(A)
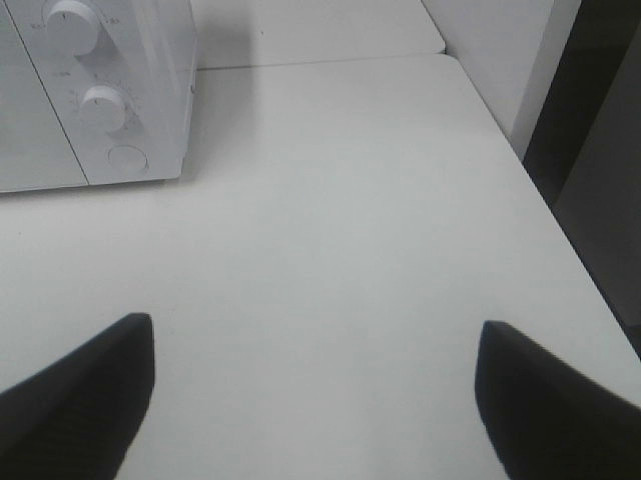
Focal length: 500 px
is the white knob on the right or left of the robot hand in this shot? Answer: left
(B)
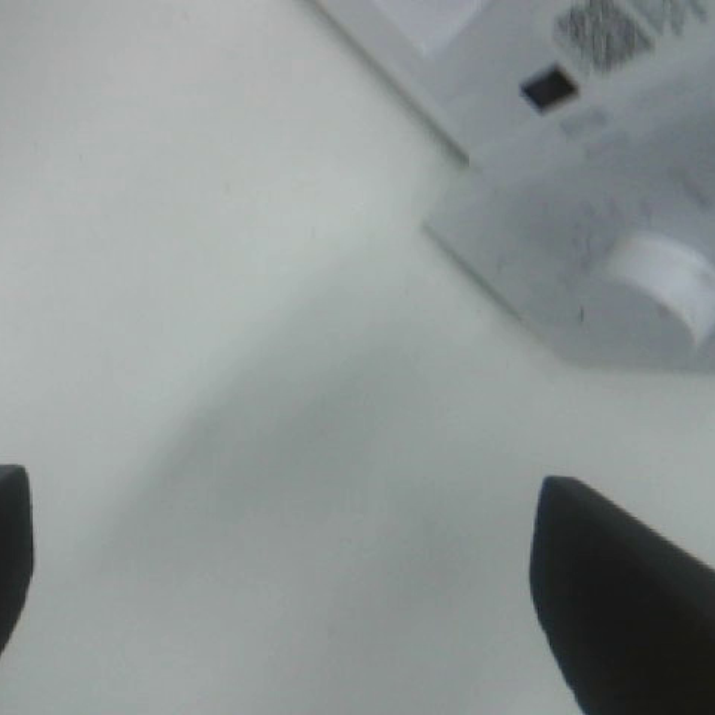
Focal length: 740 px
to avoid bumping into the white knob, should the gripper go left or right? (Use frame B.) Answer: left
